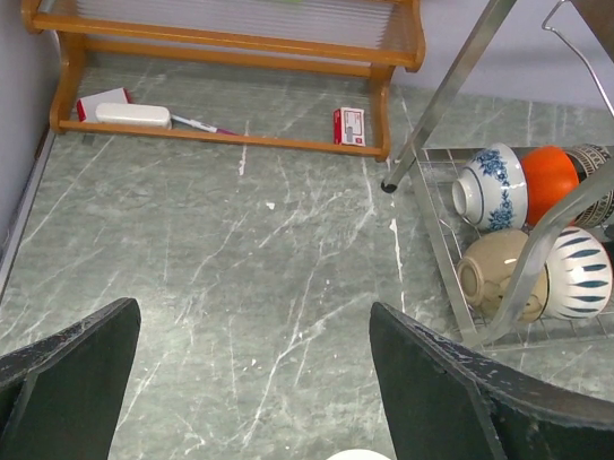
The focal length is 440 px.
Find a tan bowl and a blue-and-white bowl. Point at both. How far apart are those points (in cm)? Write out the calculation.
Tan bowl: at (485, 270), depth ~ 48.6 cm
Blue-and-white bowl: at (490, 185), depth ~ 52.6 cm
Difference across the image ~ 10.4 cm
Depth difference = 52.6 - 48.6 = 4.0 cm
Distance = sqrt(difference across the image**2 + depth difference**2) = sqrt(10.4**2 + 4.0**2) = 11.1 cm
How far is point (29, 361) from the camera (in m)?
0.09
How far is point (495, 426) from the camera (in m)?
0.07
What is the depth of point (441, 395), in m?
0.09
